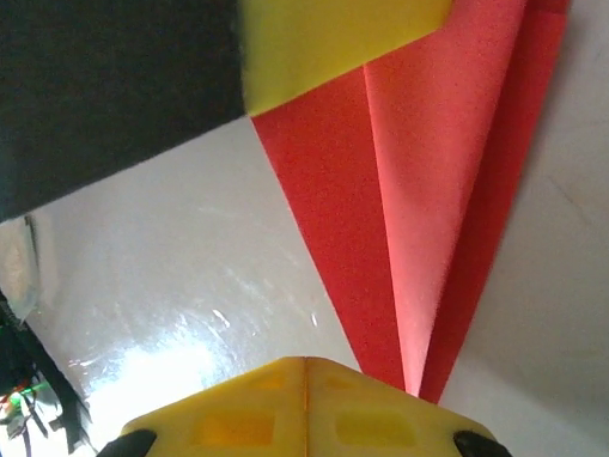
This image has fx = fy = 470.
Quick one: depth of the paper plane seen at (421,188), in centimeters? ~9.4 centimeters
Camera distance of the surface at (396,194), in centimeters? ~9.9 centimeters
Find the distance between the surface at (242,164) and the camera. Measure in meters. ~0.132 meters
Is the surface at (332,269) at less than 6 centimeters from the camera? no
